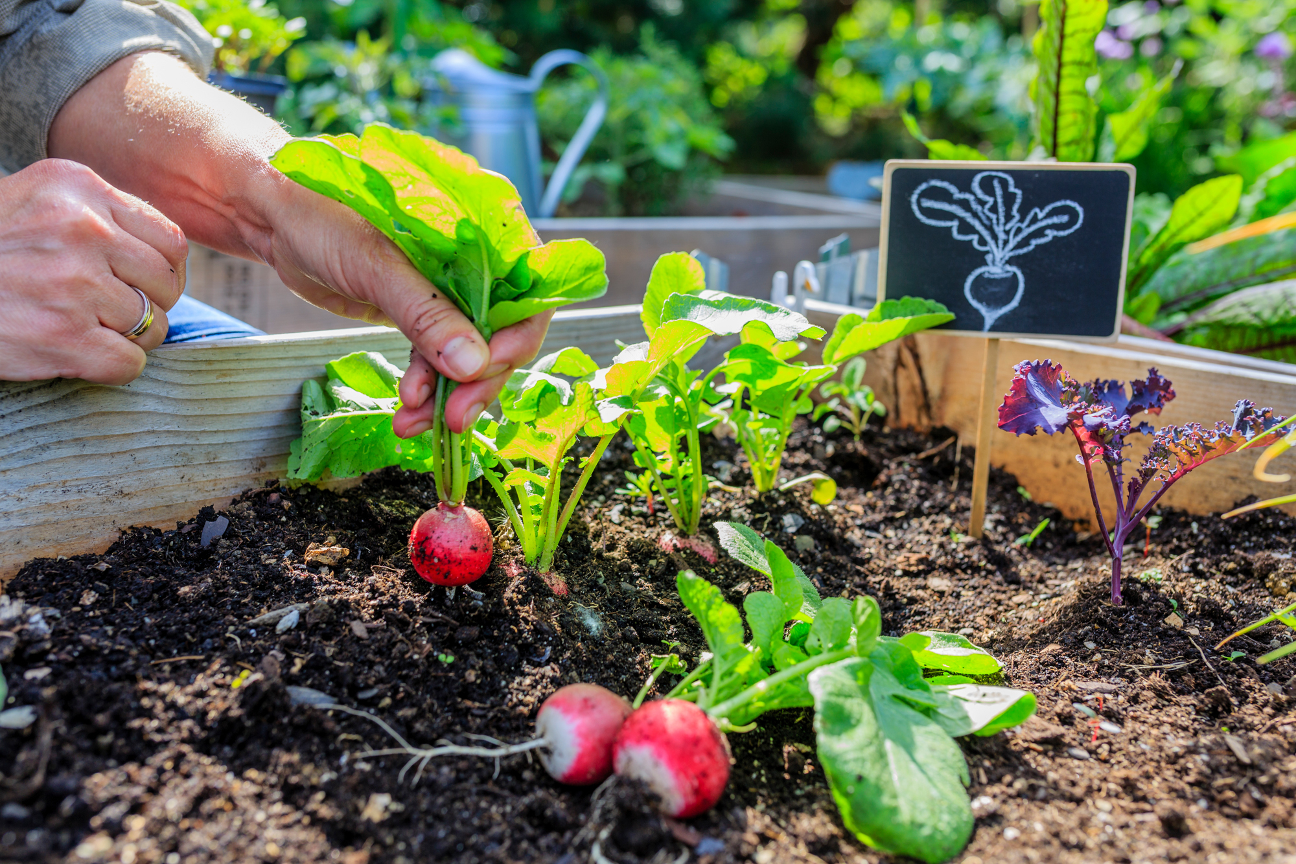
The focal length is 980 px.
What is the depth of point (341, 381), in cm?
39.8
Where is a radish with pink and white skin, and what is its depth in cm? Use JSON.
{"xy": [556, 738], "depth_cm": 28.5}
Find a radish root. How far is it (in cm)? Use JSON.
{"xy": [439, 749], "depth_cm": 28.3}
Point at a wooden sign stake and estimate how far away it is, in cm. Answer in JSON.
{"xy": [983, 440], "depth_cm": 45.7}
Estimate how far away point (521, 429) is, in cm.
36.1
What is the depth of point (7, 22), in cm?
41.3
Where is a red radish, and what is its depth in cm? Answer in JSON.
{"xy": [674, 755], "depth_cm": 27.2}
